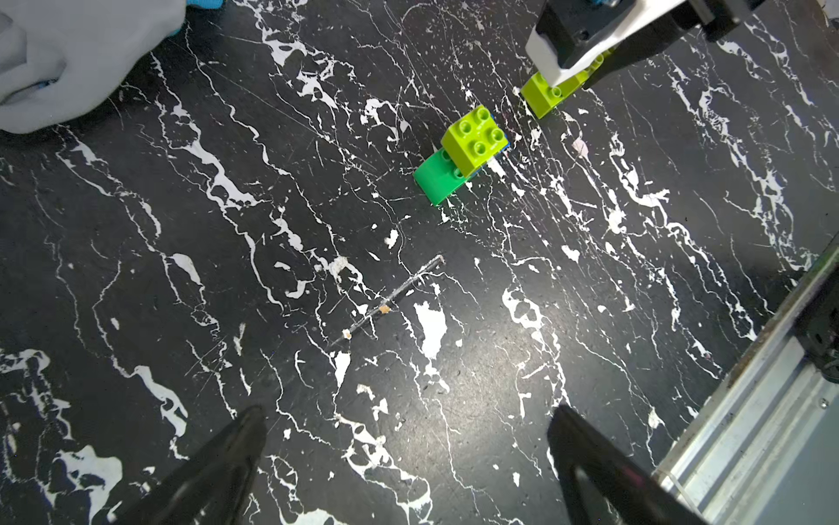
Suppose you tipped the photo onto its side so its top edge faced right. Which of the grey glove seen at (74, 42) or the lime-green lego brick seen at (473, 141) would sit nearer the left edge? the lime-green lego brick
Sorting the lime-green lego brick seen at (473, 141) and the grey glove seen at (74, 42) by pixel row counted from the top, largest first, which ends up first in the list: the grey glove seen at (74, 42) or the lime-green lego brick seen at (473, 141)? the lime-green lego brick
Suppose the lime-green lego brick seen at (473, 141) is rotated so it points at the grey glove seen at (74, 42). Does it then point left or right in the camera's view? left
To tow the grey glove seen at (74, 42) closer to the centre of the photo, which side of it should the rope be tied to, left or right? right
